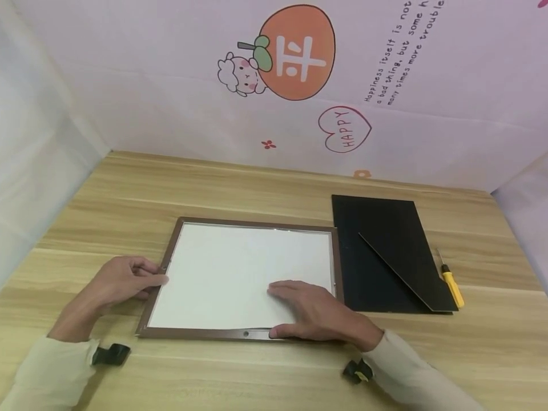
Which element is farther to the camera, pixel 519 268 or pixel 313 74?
pixel 519 268

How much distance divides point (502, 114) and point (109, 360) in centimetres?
78.8

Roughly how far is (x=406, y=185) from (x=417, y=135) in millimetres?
183

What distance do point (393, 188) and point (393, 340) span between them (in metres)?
0.45

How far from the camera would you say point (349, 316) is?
37.9 centimetres

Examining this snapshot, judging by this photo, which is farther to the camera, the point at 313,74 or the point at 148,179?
the point at 148,179

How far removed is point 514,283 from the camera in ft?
1.72

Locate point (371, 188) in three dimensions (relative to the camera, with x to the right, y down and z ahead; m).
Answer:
(0.252, -0.047, 0.681)

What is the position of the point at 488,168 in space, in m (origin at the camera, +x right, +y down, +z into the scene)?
(0.532, -0.102, 0.633)

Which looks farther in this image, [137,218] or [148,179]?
[148,179]

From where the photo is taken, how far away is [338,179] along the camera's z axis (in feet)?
2.25

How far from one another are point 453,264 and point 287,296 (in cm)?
37.6

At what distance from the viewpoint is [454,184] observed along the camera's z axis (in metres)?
0.68

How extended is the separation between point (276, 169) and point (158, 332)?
44.4 centimetres

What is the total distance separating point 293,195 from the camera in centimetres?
62.8

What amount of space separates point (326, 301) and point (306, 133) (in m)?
0.38

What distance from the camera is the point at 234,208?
1.943 ft

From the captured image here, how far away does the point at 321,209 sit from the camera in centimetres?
61.6

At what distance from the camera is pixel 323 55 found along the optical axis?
0.42m

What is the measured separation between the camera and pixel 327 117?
0.53 meters

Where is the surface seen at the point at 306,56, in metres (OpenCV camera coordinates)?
(0.052, -0.262, 0.426)
